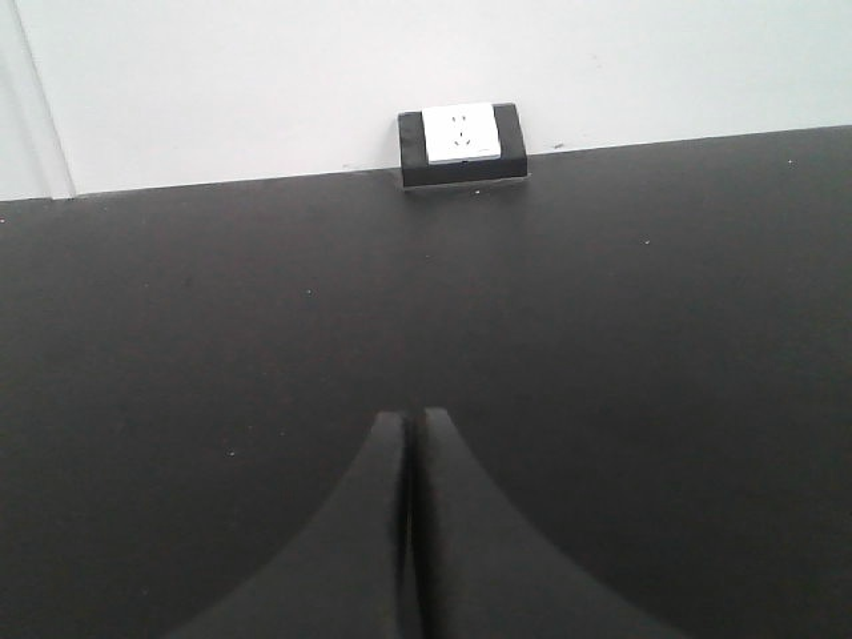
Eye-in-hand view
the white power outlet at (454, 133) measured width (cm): 8.5
